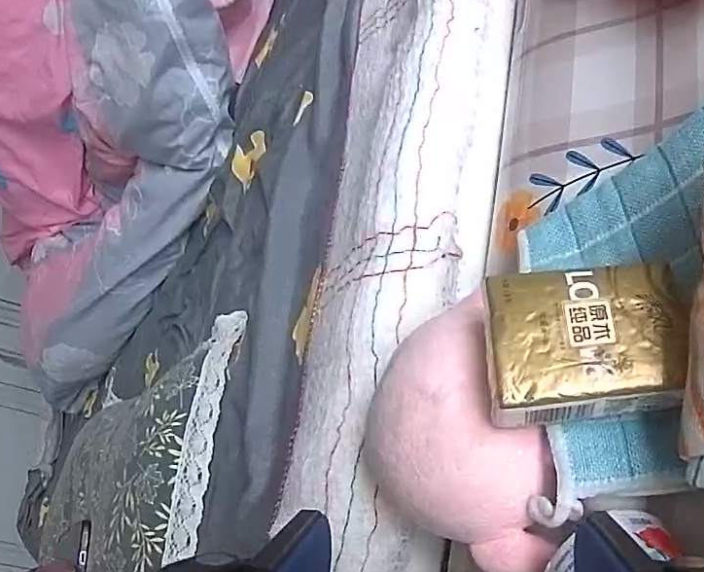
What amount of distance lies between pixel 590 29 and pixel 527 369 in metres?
0.219

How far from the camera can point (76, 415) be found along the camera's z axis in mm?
1285

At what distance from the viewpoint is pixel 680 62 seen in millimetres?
315

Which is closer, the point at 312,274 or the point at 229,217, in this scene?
the point at 312,274

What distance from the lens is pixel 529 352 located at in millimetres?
252

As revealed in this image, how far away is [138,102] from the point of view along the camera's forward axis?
2.714 ft

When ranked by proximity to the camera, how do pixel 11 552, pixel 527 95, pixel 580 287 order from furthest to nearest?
pixel 11 552, pixel 527 95, pixel 580 287

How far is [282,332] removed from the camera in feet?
1.610

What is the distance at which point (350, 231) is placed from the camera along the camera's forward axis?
0.433 m

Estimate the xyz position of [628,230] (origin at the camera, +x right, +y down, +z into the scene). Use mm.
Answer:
(120, -26, 302)

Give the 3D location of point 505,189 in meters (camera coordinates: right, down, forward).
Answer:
(0.082, -0.053, 0.388)

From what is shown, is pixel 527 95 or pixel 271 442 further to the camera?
pixel 271 442

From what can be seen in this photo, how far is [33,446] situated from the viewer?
2432 millimetres

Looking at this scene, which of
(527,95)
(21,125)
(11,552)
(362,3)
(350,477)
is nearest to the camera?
(350,477)

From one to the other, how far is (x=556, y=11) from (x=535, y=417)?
0.257m

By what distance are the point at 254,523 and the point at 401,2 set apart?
380mm

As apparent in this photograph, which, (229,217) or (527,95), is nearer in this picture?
(527,95)

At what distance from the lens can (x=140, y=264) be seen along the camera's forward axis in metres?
0.949

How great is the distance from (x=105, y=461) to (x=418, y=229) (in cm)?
44.0

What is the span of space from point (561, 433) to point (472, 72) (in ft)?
0.765

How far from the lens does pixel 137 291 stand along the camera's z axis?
97.5cm

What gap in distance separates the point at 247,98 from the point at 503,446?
27.46 inches

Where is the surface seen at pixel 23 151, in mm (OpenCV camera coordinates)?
(-553, -232, 1122)
